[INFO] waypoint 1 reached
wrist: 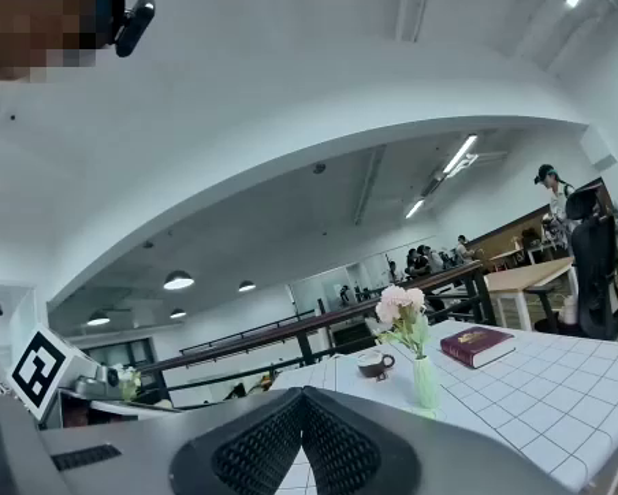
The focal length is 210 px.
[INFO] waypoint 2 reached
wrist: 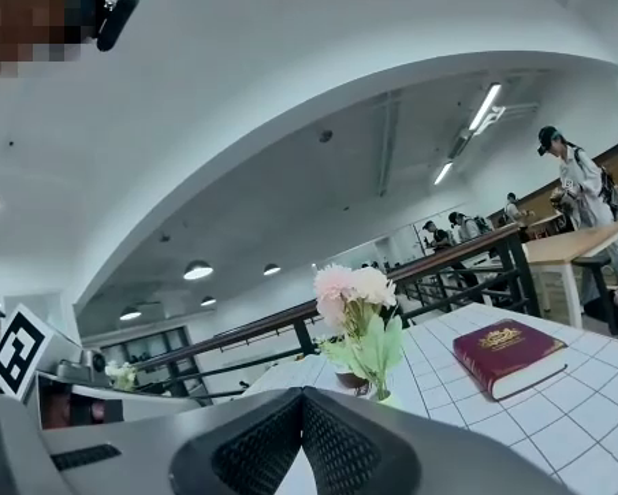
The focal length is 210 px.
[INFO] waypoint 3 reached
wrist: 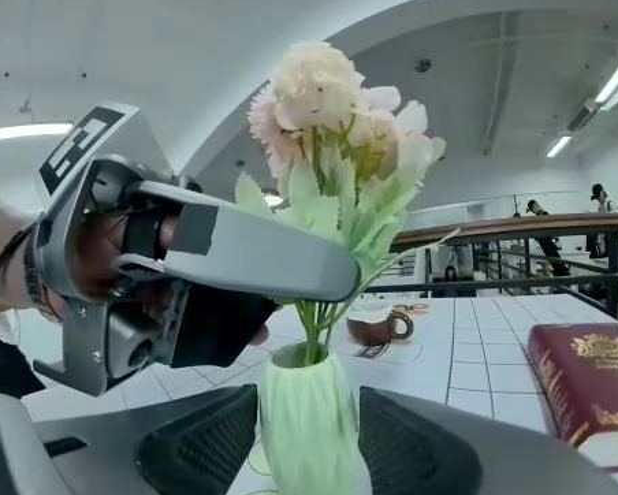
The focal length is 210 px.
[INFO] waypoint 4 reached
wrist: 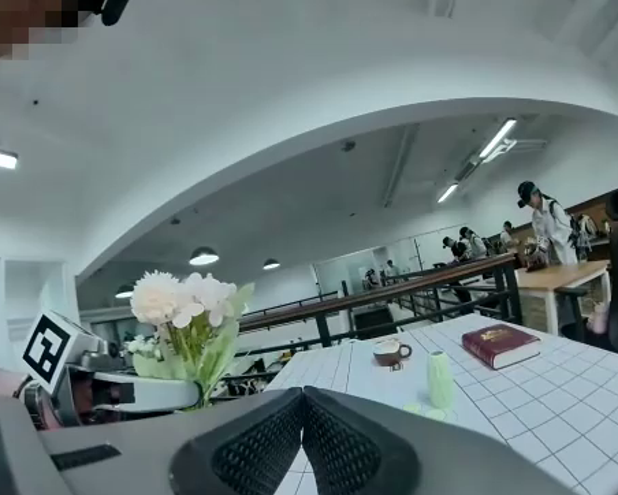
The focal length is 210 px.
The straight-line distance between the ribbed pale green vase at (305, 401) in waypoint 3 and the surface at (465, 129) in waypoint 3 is 17.4ft.
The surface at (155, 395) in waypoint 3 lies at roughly 0.7ft from the camera.
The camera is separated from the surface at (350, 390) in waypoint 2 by 1.5ft.
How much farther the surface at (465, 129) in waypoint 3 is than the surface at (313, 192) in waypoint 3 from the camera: 11.0ft.
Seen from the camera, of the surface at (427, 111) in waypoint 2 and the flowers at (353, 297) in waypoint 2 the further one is the surface at (427, 111) in waypoint 2.
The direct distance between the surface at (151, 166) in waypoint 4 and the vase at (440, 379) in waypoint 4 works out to 8.1ft.
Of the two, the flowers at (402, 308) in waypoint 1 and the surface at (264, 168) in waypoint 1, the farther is the surface at (264, 168) in waypoint 1.
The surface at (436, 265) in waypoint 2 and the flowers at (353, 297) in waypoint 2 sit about 3.0ft from each other.
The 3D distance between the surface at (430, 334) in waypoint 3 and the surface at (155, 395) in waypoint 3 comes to 1.7ft.
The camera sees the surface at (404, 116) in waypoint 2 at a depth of 10.7ft.
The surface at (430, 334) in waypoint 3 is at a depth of 1.1ft.
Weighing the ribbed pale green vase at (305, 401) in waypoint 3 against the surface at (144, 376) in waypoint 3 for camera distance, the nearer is the ribbed pale green vase at (305, 401) in waypoint 3.
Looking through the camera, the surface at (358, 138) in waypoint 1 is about 5.1ft away.
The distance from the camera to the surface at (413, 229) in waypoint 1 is 16.6ft.
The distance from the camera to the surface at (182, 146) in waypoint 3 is 6.3ft.
